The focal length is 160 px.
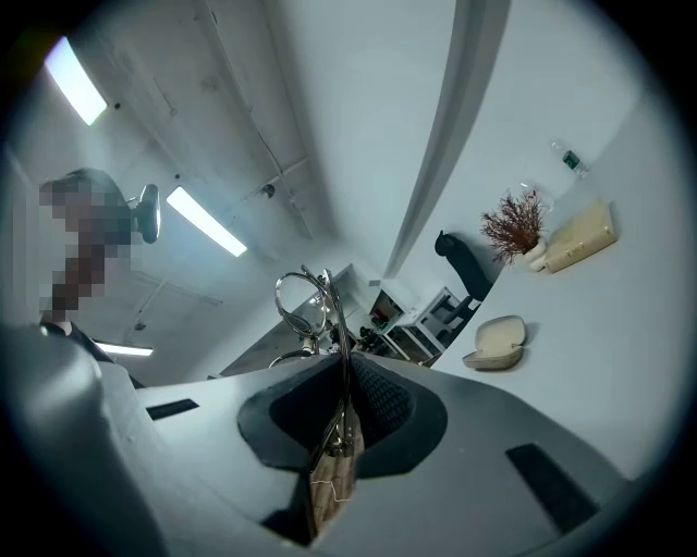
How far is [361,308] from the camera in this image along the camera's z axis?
14.745ft

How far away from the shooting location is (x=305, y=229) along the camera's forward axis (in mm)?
3050

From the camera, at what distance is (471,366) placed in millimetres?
333

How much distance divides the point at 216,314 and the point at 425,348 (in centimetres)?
410.1

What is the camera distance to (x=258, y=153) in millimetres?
1608

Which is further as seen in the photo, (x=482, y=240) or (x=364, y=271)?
(x=364, y=271)

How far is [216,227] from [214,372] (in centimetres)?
314.0

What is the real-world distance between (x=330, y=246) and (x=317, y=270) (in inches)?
21.94

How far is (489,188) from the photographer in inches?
28.63

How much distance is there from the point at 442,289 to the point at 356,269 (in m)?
1.66

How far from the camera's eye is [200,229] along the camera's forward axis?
1.37 metres

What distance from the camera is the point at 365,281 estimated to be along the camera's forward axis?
306.8 cm

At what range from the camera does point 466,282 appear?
48.12 inches

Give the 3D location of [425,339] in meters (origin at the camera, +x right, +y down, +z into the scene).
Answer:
(1.165, 0.995, 2.289)

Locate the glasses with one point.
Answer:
[307, 305]

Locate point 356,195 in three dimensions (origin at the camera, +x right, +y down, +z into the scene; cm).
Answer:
(8.9, -87.7, 171.8)

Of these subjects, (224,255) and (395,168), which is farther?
(224,255)

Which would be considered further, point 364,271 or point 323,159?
point 364,271
